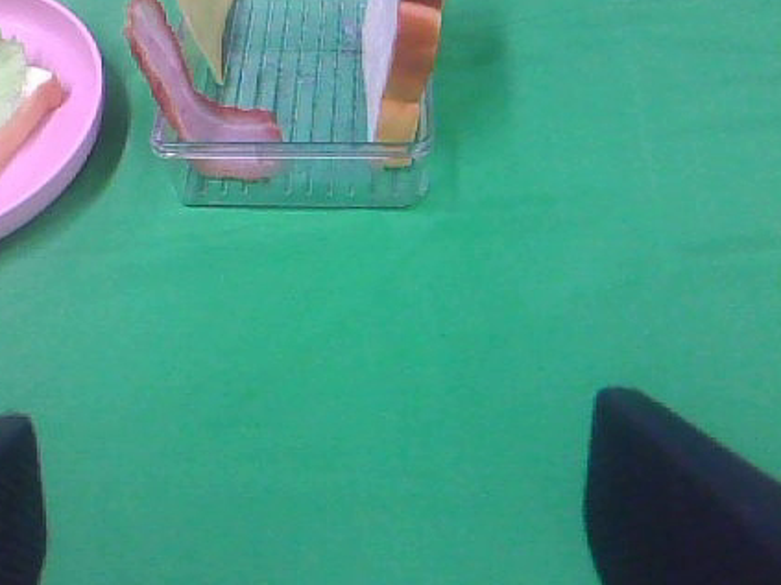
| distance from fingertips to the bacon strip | 36.5 cm. |
